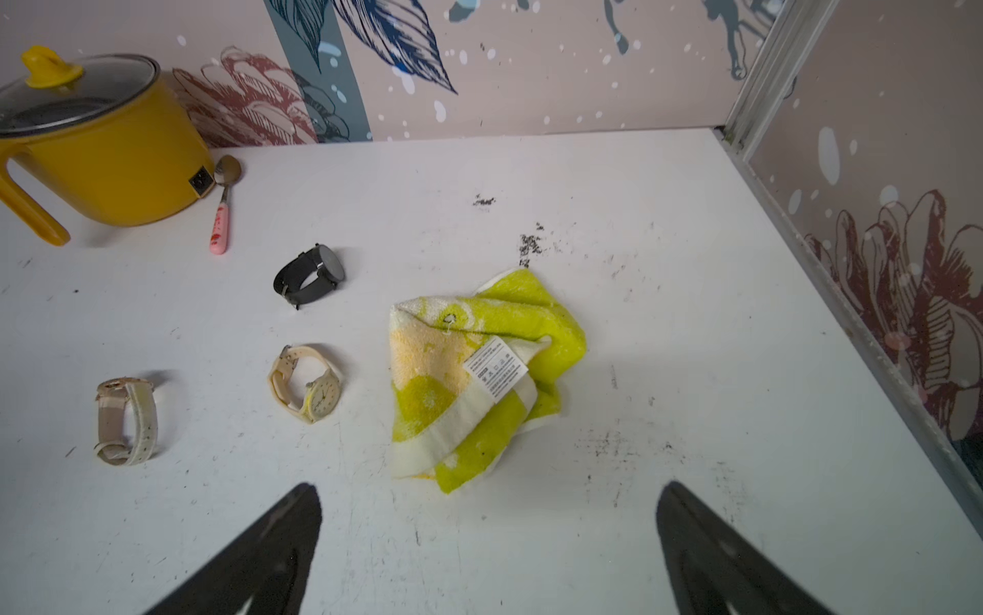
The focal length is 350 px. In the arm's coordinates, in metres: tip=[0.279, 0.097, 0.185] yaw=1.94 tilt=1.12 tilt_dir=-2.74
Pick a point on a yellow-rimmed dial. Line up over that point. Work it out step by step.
Yellow-rimmed dial: pixel (318, 396)
Spot straight below the gripper: (505, 553)
Gap right in the image ≈ -0.148 m
Gap up in the image ≈ 0.095 m
Image right, in the arm's axes = (cos(yaw), sin(yaw)) = (cos(1.94), sin(1.94)) = (-0.361, 0.933)
Image up, in the arm's axes = (-sin(yaw), cos(yaw)) = (-0.933, -0.361)
Move = gap right × image right + gap up × image up = -0.148 × (-0.361, 0.933) + 0.095 × (-0.933, -0.361) = (-0.035, -0.172) m
New position = tip + move = (0.279, 0.097) + (-0.035, -0.172) = (0.244, -0.075) m
Length of the move = √((-0.035)² + (-0.172)²) = 0.176 m
Already lined up (within 0.02 m)? 0.176 ≥ 0.02, so no
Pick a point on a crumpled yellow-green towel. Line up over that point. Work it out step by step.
Crumpled yellow-green towel: pixel (477, 371)
Spot straight below the gripper: (505, 553)
Gap right in the image ≈ -0.015 m
Gap up in the image ≈ 0.087 m
Image right, in the arm's axes = (cos(yaw), sin(yaw)) = (cos(1.94), sin(1.94)) = (-0.361, 0.933)
Image up, in the arm's axes = (-sin(yaw), cos(yaw)) = (-0.933, -0.361)
Move = gap right × image right + gap up × image up = -0.015 × (-0.361, 0.933) + 0.087 × (-0.933, -0.361) = (-0.076, -0.045) m
New position = tip + move = (0.279, 0.097) + (-0.076, -0.045) = (0.203, 0.052) m
Length of the move = √((-0.076)² + (-0.045)²) = 0.088 m
Already lined up (within 0.02 m)? 0.088 ≥ 0.02, so no
